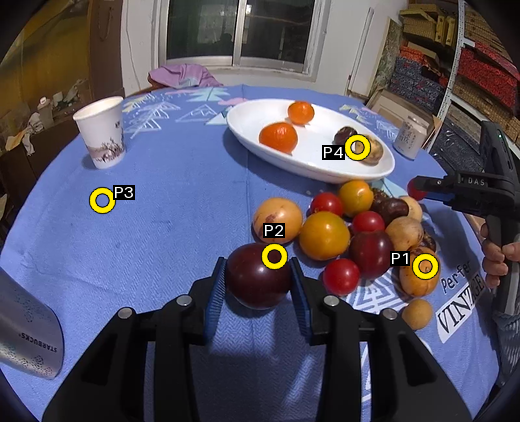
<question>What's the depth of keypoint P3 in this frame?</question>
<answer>About 0.168 m</answer>
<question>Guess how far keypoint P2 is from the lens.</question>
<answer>About 0.109 m</answer>
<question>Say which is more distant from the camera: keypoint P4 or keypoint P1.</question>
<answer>Keypoint P4</answer>
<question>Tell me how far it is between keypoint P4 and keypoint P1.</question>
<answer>About 0.195 m</answer>
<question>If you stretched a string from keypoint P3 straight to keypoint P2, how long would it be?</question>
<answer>About 0.191 m</answer>
